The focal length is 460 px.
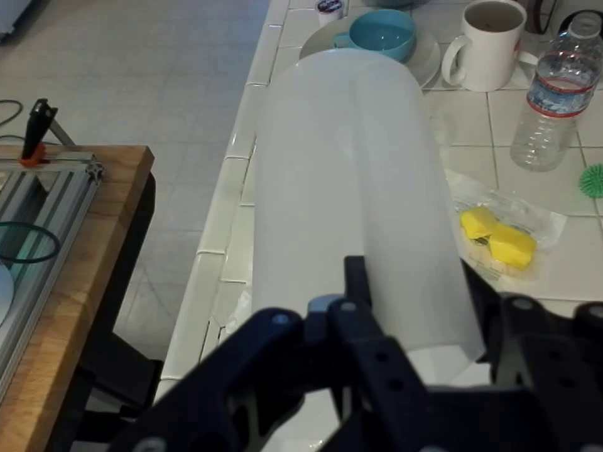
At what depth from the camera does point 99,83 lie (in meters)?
2.458

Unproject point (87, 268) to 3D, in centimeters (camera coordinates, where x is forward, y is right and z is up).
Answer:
(60.3, -27.3, -5.4)

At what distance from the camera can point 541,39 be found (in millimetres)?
693

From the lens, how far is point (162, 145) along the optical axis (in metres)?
2.135

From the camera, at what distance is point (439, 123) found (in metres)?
0.624

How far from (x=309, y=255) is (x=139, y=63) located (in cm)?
264.6

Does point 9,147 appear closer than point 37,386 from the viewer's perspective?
No

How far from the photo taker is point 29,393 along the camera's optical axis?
0.521m

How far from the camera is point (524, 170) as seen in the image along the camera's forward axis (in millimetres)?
564

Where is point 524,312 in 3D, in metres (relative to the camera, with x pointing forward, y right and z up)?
(0.119, 0.059, -0.023)

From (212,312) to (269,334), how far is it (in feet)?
1.415

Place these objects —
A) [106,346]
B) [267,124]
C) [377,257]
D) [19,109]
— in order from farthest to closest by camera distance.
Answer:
[19,109] → [106,346] → [267,124] → [377,257]

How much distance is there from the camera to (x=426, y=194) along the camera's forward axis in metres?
0.165

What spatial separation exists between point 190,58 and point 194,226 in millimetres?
1092

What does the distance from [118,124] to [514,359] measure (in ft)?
7.879

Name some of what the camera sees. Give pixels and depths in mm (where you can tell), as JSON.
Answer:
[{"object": "handle", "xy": [453, 63], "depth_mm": 651}, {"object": "water bottle", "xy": [558, 93]}]

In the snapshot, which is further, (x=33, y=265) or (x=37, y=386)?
(x=33, y=265)

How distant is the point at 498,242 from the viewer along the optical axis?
1.630 feet
